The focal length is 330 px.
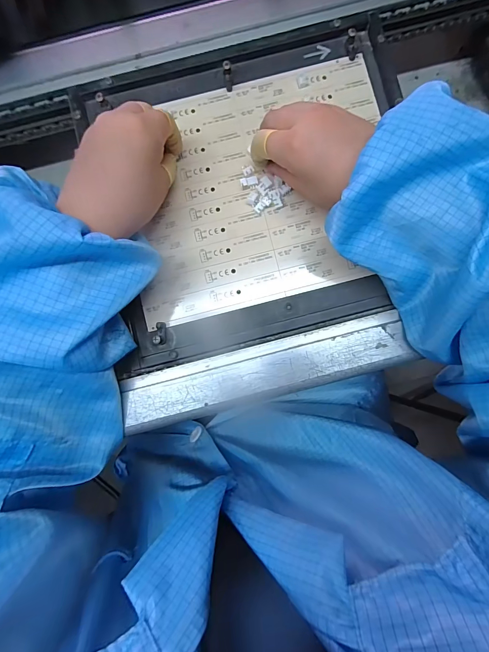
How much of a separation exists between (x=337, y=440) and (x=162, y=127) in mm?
304

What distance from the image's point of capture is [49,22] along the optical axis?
0.320 m

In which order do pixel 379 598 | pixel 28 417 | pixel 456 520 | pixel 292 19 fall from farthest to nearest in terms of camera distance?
pixel 292 19 > pixel 28 417 > pixel 456 520 > pixel 379 598

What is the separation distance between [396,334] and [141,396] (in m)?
0.232

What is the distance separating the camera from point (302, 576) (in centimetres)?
19.5

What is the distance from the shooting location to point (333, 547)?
0.205m

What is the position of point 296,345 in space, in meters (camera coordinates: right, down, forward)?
(0.047, 0.016, 0.295)

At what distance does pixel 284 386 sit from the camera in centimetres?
29.2

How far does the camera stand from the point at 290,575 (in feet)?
0.650

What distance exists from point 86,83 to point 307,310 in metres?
0.300

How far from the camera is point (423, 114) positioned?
0.183 metres

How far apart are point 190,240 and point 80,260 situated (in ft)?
0.353

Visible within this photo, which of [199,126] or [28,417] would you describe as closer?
[28,417]

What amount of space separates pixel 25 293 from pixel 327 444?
10.85 inches

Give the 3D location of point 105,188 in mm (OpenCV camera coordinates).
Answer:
(-96, -97, 227)

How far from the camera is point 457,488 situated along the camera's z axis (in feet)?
0.728

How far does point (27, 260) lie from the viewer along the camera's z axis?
205mm

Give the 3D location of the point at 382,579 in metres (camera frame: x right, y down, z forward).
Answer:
(0.076, 0.138, 0.187)

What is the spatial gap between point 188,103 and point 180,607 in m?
0.384

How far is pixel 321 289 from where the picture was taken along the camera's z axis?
0.302 m

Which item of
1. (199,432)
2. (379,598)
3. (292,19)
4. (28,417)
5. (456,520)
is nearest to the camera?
(379,598)

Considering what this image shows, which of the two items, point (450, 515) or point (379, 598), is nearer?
point (379, 598)

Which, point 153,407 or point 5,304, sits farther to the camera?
point 153,407
